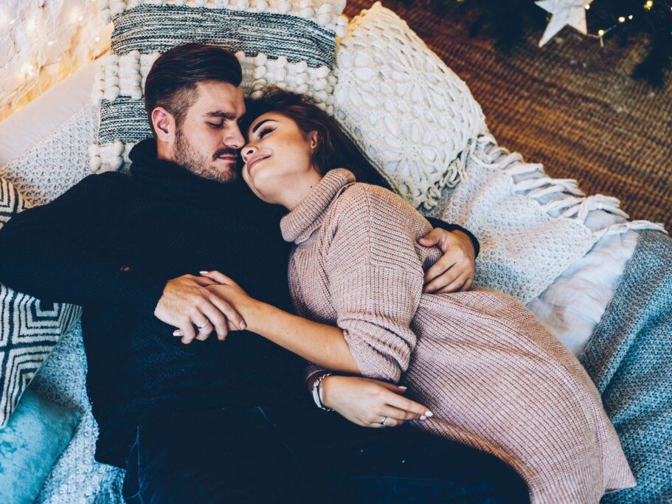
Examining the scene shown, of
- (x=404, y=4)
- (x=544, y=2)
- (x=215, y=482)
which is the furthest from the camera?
(x=404, y=4)

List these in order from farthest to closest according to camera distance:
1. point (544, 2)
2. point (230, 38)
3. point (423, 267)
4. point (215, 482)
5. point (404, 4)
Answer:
point (404, 4)
point (544, 2)
point (230, 38)
point (423, 267)
point (215, 482)

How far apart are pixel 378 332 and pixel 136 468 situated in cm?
56

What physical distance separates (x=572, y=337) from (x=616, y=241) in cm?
30

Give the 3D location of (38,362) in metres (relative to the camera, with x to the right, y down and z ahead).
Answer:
(-0.63, 0.24, 1.20)

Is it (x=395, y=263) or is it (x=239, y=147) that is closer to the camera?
(x=395, y=263)

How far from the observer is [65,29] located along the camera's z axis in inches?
65.8

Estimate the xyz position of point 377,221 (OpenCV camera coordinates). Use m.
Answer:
(0.08, -0.06, 1.13)

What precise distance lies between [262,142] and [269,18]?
1.36ft

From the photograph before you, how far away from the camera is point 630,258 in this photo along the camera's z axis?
4.59 ft

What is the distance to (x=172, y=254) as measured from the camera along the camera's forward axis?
4.14 feet

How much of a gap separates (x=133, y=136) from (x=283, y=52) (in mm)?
463

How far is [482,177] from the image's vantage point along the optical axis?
1.62 metres

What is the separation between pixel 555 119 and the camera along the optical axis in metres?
2.22

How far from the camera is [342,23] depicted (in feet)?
5.11

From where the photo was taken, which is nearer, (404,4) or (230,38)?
(230,38)

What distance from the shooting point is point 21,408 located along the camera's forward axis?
1159 mm

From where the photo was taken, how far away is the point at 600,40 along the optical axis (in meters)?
2.29

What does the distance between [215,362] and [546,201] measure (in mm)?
996

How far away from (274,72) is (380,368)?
34.9 inches

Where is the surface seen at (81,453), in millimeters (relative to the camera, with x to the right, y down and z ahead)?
(-562, 445, 1237)

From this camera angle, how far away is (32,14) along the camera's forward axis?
5.05ft

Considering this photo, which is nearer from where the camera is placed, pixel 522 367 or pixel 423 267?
pixel 522 367
